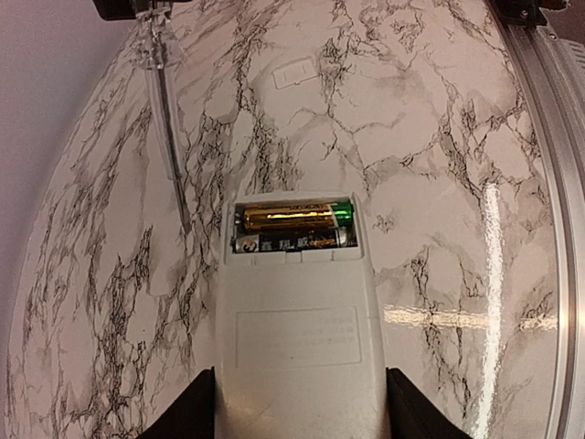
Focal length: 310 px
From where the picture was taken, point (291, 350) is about 0.09 m away.
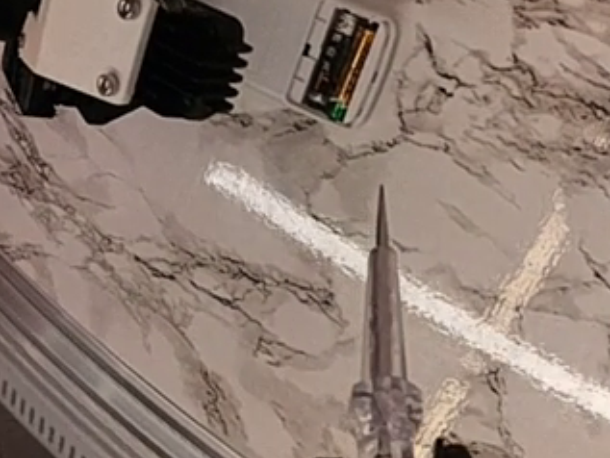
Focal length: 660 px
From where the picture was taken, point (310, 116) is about 0.30 m away.
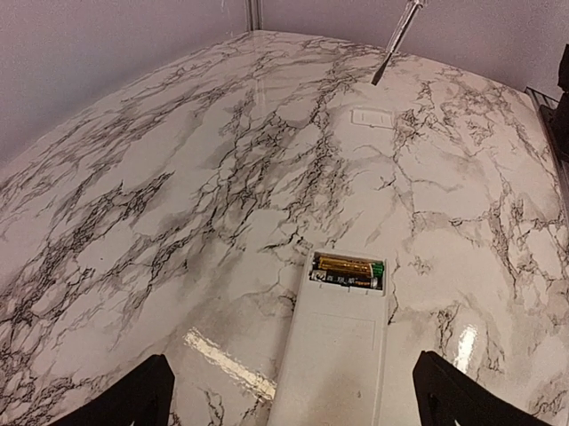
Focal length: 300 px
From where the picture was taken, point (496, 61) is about 0.48 m away.
